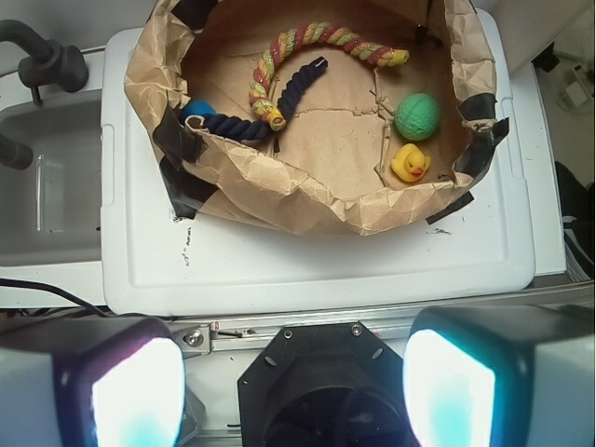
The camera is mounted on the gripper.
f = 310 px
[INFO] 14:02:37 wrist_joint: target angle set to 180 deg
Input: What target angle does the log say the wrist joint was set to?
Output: The wrist joint's target angle was set to 180 degrees.
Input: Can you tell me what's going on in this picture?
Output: An open brown paper bag holding a few toys sits on a white plastic lid beside a sink, with parts of a gripper at the bottom of the view.
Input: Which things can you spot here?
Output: I can see a paper bag with black tape, two rope-like toys, a green ball, a yellow rubber duck, something blue, a white plastic lid, and a sink with a dark faucet.
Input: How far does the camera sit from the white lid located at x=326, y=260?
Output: The depth is 310 millimeters.
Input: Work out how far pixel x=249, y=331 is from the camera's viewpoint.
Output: Pixel x=249, y=331 sits about 305 millimeters away.
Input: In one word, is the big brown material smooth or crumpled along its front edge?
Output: Crumpled
